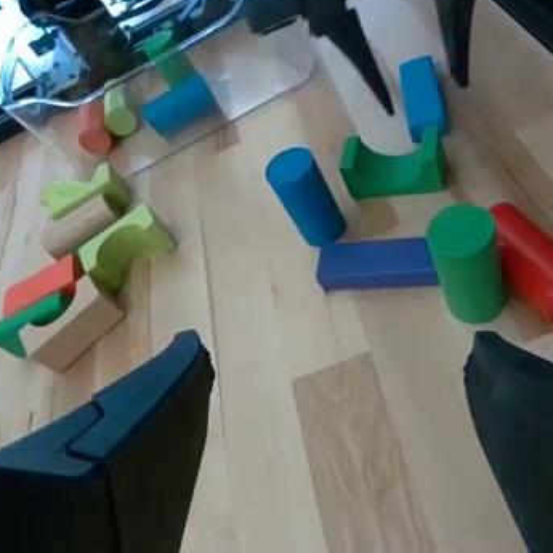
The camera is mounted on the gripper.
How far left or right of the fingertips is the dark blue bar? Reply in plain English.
In the left-right direction, the dark blue bar is displaced from the claw by 1.5 inches right.

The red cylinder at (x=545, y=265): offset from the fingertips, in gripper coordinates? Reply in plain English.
The TCP reaches the red cylinder at (x=545, y=265) after a tool-frame translation of 4.2 inches right, 0.9 inches down and 5.0 inches forward.

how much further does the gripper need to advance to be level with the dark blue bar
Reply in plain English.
The forward distance from the fingertips along the tool axis to the dark blue bar is 7.0 inches.

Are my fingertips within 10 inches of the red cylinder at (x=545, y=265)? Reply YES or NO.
YES

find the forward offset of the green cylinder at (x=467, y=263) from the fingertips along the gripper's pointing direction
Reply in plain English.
The forward distance from the fingertips along the tool axis to the green cylinder at (x=467, y=263) is 4.5 inches.

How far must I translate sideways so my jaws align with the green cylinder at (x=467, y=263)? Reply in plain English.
The side-to-side move that centers the gripper on the green cylinder at (x=467, y=263) is 2.6 inches right.

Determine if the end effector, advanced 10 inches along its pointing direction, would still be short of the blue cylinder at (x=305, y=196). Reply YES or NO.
NO

